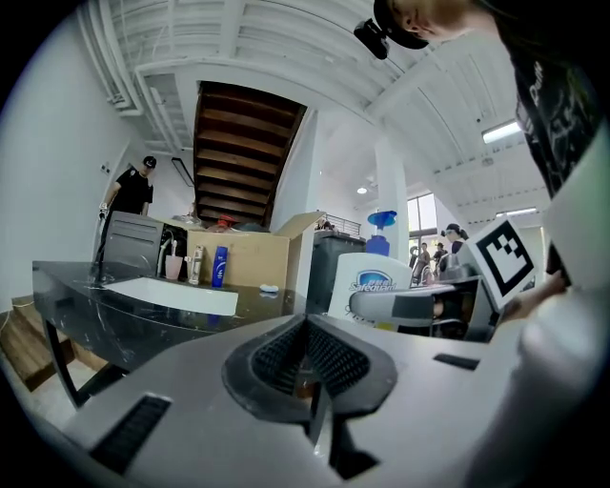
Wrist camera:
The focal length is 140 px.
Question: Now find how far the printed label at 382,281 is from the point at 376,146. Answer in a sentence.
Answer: The point at 376,146 and the printed label at 382,281 are 216.9cm apart.

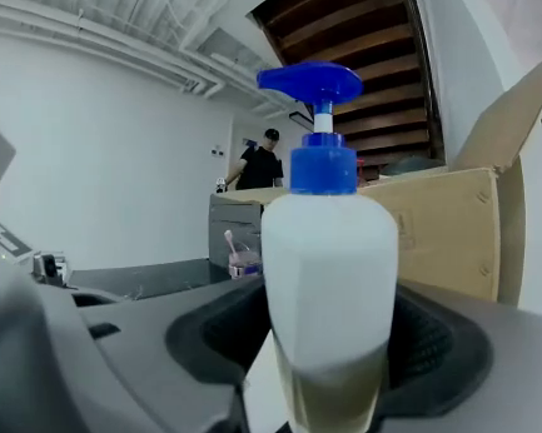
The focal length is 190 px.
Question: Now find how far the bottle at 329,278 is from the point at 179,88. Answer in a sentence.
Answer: The point at 179,88 and the bottle at 329,278 are 294.4cm apart.

